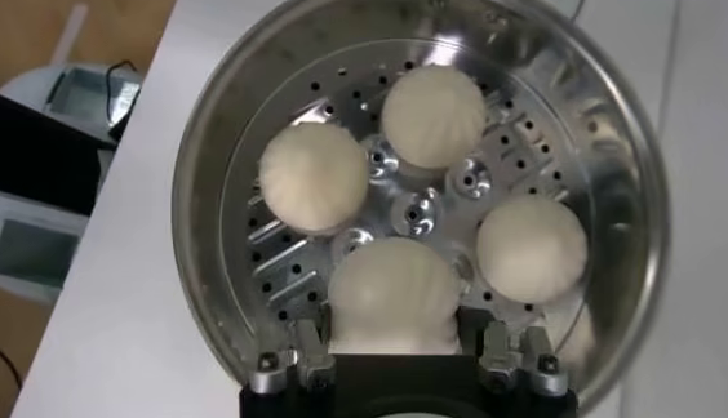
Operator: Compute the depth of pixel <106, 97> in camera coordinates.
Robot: 42.8 in
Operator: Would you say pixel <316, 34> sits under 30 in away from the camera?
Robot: Yes
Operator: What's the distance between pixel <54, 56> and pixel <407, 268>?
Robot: 59.0 in
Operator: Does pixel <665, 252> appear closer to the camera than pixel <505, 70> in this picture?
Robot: Yes
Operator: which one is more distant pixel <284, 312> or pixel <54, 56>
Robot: Pixel <54, 56>
